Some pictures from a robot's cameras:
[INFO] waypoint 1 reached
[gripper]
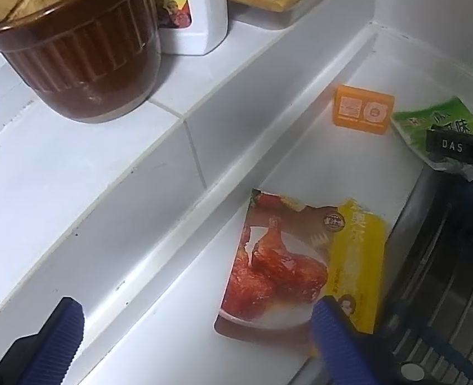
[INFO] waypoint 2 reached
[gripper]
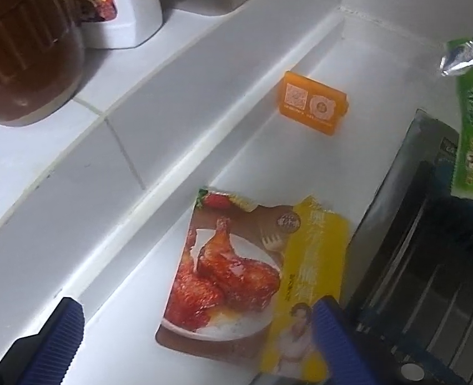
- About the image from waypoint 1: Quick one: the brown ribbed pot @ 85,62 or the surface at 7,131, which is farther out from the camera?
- the surface at 7,131
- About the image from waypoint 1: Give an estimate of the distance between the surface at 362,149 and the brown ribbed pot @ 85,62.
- 27.1 centimeters
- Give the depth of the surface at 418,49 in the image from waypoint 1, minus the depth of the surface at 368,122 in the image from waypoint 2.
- 5.2 centimeters
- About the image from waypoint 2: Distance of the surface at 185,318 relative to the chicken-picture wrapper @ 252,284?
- 5.4 centimeters
